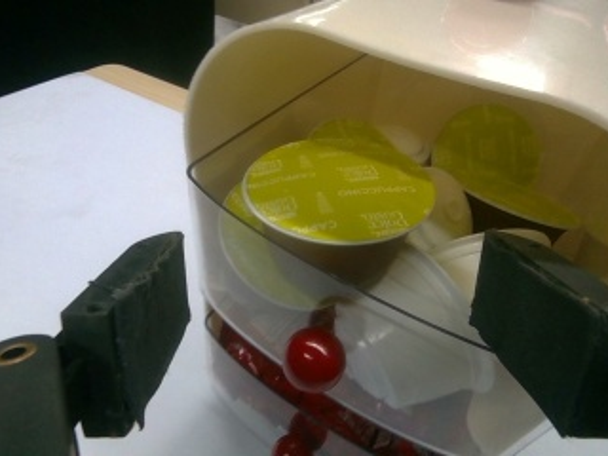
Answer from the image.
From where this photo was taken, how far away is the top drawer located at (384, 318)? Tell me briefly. Somewhere near 10.5 cm.
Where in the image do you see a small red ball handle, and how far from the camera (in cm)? (314, 360), 10.8 cm
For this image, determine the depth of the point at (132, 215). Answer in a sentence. The point at (132, 215) sits about 33.9 cm away.
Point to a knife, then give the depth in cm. I don't see a knife.
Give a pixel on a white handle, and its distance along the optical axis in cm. I can't see the white handle here.
